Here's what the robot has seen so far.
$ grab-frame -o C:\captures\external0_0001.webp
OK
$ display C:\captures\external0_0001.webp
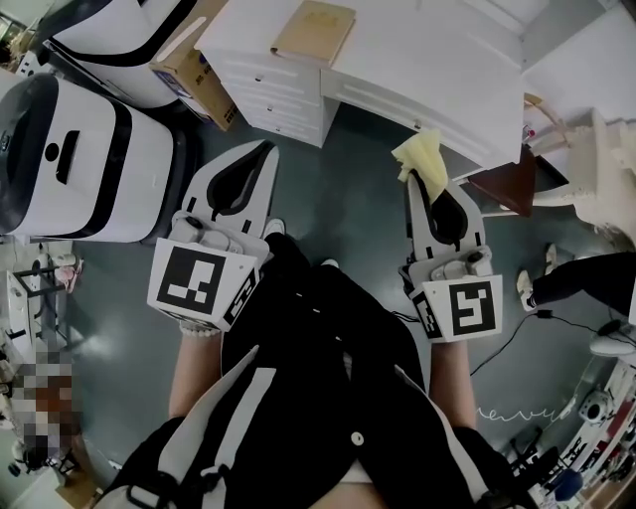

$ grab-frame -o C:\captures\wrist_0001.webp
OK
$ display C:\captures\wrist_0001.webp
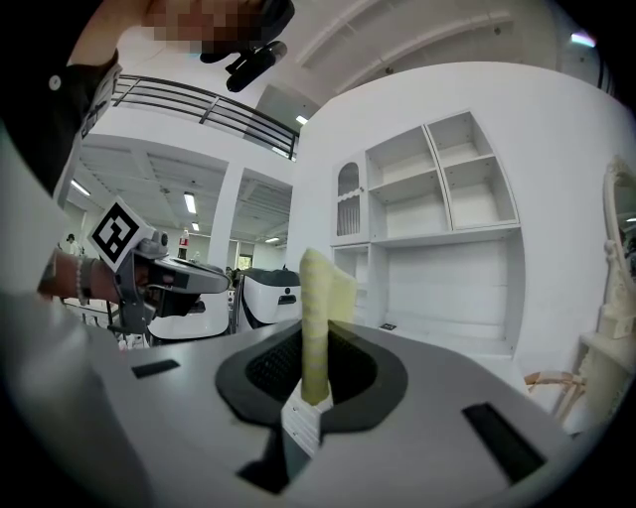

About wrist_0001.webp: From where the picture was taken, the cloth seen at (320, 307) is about 0.088 meters away.
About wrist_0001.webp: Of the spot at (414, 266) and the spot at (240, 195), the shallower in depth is the spot at (414, 266).
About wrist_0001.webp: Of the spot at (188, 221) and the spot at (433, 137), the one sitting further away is the spot at (188, 221).
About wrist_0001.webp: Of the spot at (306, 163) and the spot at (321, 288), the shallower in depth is the spot at (321, 288).
